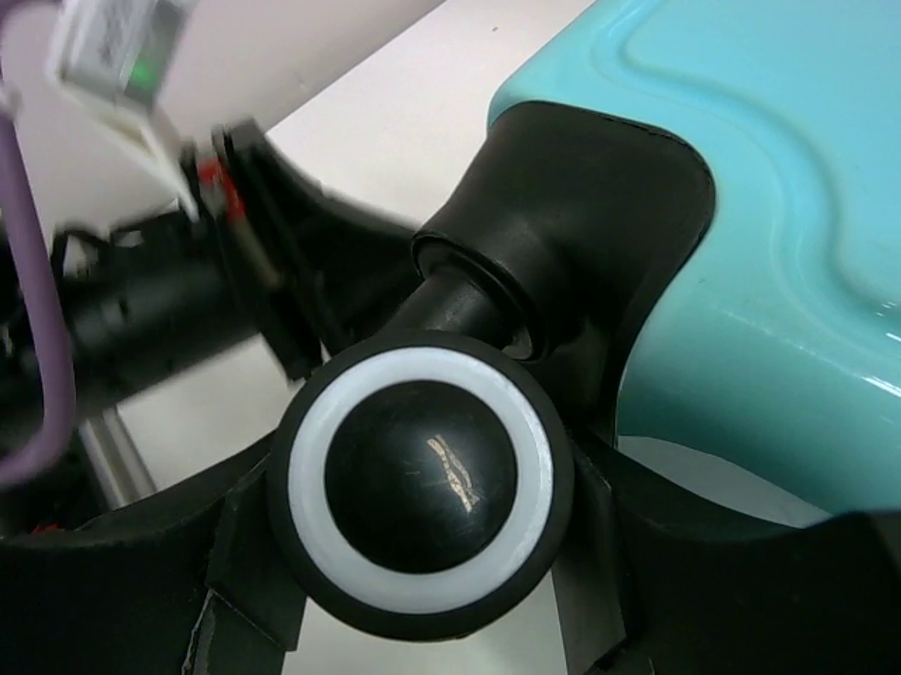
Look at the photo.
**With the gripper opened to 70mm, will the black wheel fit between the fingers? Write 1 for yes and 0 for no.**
1

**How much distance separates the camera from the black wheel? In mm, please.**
Approximately 91mm.

